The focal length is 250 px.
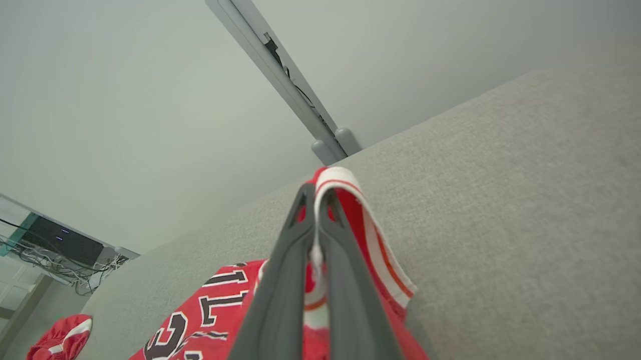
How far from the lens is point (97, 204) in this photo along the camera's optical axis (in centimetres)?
79.9

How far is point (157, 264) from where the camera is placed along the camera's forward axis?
442mm

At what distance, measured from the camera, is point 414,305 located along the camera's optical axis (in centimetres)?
17.1

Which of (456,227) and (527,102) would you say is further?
(527,102)

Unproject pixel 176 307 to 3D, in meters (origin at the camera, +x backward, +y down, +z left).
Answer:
(-0.315, 0.172, 0.188)

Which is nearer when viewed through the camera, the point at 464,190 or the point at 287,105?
the point at 464,190

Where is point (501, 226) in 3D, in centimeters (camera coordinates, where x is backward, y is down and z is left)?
(-17.4, 3.6, -13.1)

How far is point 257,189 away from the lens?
2.474ft

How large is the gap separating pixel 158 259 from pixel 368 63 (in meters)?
0.559

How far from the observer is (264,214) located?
0.351 meters

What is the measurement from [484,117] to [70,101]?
0.806 metres

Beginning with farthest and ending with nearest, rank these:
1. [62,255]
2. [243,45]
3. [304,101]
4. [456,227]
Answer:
1. [62,255]
2. [304,101]
3. [243,45]
4. [456,227]

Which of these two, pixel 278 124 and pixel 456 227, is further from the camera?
pixel 278 124

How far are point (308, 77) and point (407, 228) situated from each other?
1.332ft

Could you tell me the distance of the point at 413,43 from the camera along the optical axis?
467 mm

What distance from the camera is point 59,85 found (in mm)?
512

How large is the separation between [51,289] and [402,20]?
11.009 feet

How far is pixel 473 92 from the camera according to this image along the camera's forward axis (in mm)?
534

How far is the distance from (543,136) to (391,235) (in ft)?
0.501

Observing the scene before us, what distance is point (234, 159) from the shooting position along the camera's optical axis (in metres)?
0.670

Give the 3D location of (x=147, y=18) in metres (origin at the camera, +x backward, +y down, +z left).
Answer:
(-0.431, -0.288, 0.312)

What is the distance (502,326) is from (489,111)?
0.207 metres

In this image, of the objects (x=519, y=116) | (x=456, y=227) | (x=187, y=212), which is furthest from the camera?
(x=187, y=212)
